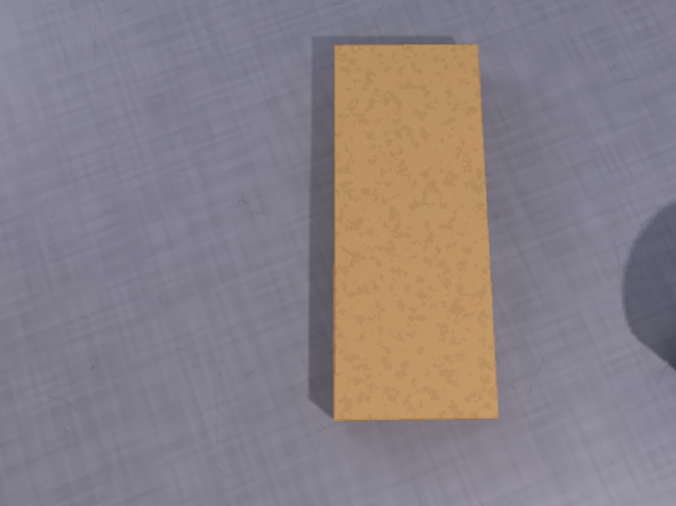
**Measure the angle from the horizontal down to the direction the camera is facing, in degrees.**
roughly 75 deg

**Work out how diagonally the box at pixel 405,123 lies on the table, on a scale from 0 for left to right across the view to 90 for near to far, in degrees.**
roughly 90 deg

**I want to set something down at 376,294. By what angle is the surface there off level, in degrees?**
roughly 0 deg

